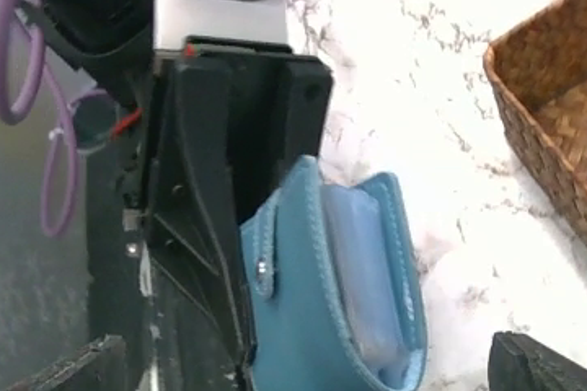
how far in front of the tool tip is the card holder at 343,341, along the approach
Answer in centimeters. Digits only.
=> 2
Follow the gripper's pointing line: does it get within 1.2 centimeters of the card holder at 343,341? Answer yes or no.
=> no
